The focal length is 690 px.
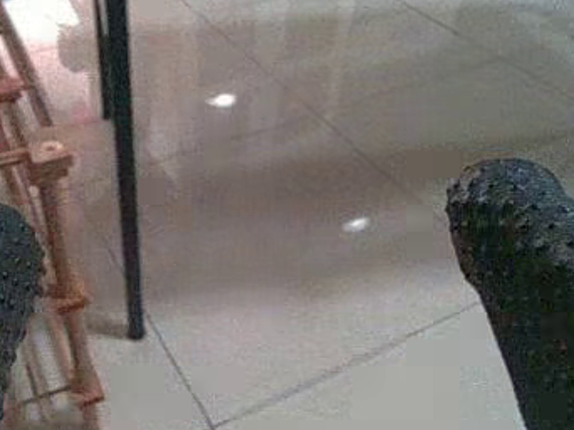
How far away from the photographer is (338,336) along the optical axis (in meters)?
0.983

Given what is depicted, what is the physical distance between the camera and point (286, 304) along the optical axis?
3.323 feet

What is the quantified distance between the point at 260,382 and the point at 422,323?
0.253 m

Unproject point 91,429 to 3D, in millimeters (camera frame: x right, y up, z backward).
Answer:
(-242, -265, -835)

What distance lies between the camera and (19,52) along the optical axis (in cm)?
70.2

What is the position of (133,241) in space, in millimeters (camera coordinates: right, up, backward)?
(-192, -32, -840)

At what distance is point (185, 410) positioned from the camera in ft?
2.879

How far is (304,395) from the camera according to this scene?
0.911 meters

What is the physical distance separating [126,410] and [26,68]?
17.42 inches

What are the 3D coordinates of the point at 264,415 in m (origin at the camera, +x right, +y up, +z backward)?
(-0.031, -0.254, -0.886)

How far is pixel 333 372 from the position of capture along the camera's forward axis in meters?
0.939

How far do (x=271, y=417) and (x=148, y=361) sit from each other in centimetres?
17.7

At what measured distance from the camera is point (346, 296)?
3.395ft

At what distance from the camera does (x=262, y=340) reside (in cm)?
96.6

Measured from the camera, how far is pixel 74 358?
75.6 centimetres
